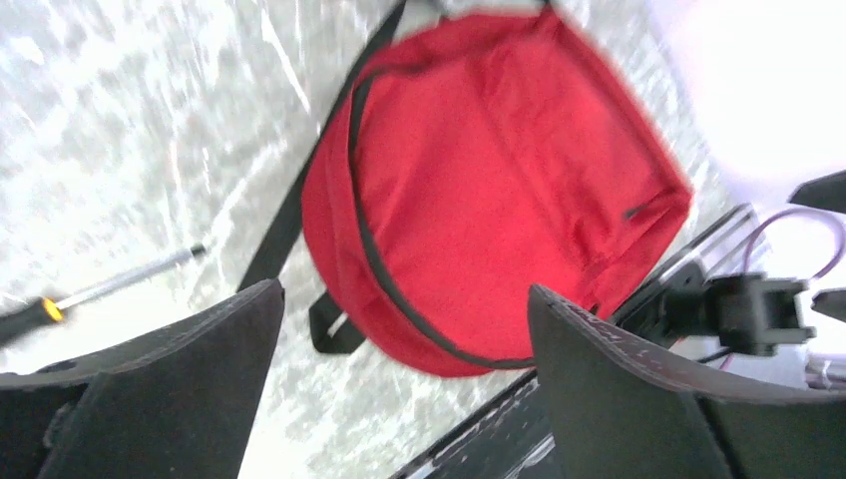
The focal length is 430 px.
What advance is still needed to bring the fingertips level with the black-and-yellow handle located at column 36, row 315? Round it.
2 in

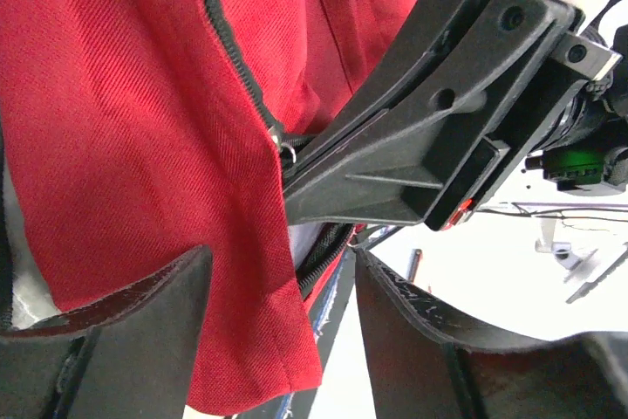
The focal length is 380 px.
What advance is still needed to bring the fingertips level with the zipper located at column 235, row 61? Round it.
1 in

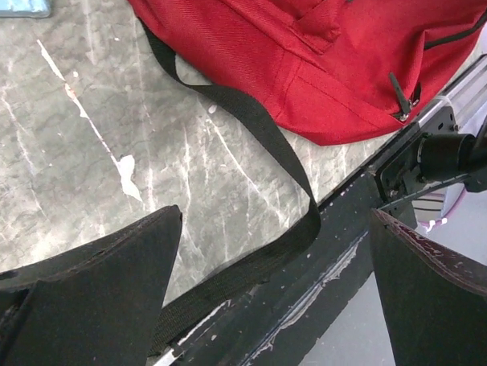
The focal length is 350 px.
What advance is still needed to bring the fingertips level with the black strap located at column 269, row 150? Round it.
4 in

